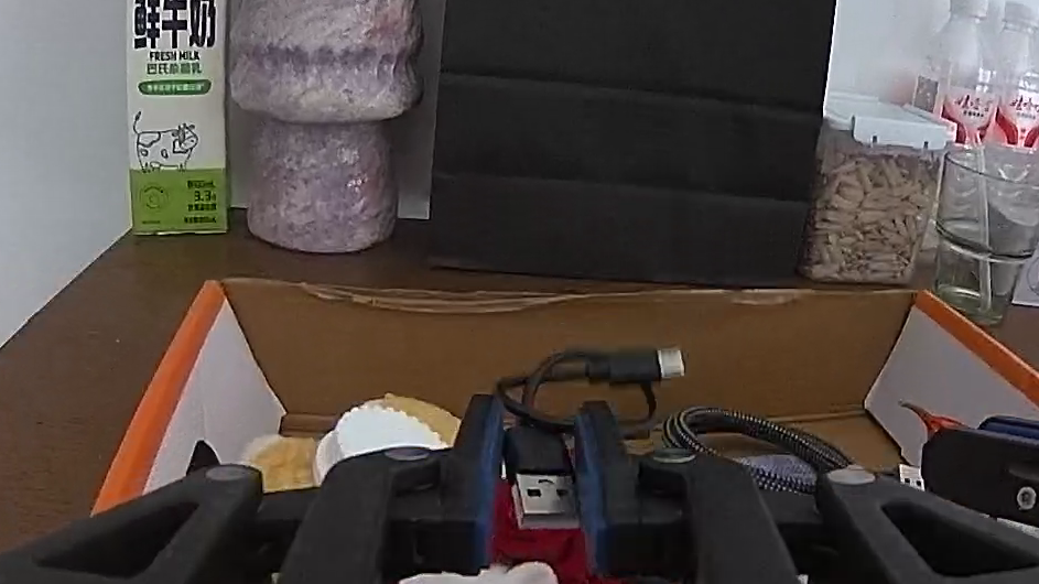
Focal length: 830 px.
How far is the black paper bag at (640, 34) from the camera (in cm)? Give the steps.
True span ≈ 24.9 cm
Endpoints: (446, 16), (829, 52)
Span in pixels = √((829 - 446)² + (52 - 16)²) = 385 px
Depth = focal length × true span / span in pixels = 830 × 24.9 / 385 = 53.7 cm
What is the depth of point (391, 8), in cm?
51.2
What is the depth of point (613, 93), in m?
0.524
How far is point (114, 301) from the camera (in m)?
0.446
